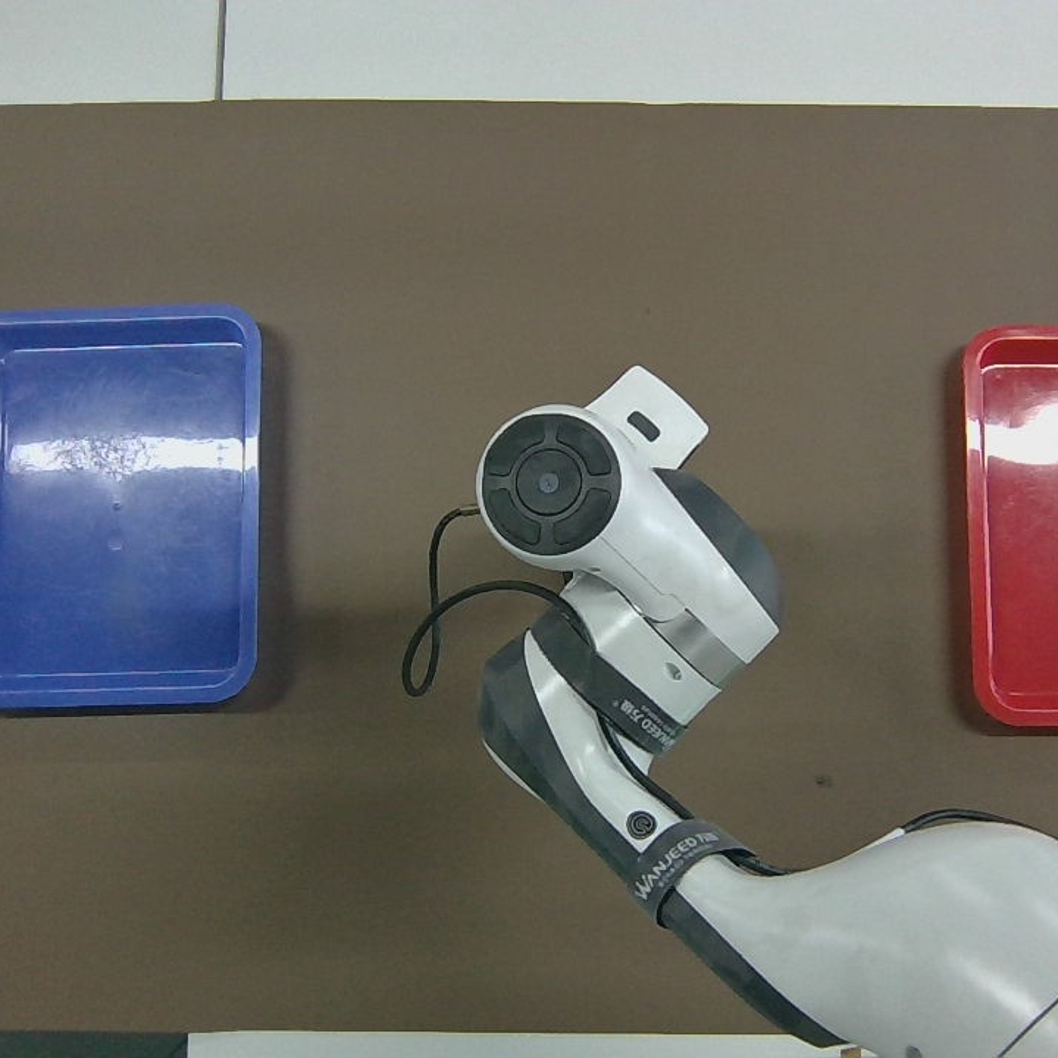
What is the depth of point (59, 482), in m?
0.858
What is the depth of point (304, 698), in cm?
84.3
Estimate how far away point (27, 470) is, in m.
0.862
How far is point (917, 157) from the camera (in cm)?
89.3
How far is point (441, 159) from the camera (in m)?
0.893
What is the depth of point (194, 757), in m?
0.836
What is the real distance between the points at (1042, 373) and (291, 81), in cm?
71.7
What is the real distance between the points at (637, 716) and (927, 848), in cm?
16.4
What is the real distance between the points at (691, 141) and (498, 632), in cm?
46.5
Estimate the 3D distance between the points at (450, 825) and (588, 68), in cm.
67.6
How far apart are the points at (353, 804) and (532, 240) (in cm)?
50.7
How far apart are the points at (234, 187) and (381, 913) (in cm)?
63.6
